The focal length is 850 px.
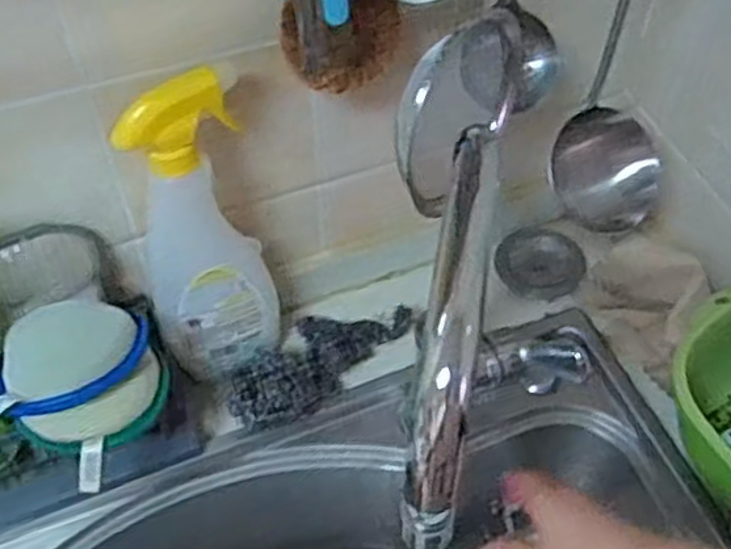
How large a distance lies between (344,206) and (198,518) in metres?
0.309

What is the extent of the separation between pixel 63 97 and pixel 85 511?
31.9 centimetres

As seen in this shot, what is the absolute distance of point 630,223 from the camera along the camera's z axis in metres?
0.638

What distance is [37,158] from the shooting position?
0.576 metres

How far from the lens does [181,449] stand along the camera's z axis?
678 mm

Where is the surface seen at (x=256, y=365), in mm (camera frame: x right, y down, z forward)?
(-86, 72, 683)

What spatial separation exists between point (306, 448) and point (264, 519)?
0.435 ft

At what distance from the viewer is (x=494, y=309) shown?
0.792 meters

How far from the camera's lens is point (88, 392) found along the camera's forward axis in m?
0.578

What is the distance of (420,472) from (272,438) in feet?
1.188

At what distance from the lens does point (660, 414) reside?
0.713m

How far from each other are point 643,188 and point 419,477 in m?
0.363

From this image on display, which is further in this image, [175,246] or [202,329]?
[202,329]

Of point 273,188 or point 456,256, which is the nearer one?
point 456,256

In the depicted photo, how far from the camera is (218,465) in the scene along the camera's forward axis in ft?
2.272

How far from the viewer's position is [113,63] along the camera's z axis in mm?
535

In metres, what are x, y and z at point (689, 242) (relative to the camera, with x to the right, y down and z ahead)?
(0.282, -0.028, 0.731)

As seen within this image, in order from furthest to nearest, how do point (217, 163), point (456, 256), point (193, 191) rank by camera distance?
point (217, 163)
point (193, 191)
point (456, 256)

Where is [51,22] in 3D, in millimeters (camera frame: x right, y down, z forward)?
(-183, -147, 504)

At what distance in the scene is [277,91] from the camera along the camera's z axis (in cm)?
59.9

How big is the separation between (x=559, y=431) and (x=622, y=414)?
2.80 inches

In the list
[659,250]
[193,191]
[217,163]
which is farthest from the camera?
[659,250]
